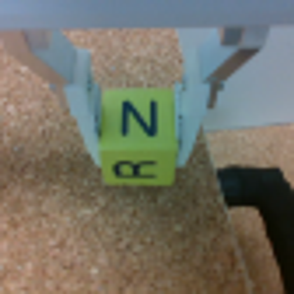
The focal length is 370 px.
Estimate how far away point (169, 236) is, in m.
0.19
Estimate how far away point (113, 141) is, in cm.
17.4
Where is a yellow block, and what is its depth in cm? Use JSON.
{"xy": [138, 141], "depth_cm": 17.4}
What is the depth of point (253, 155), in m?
0.49
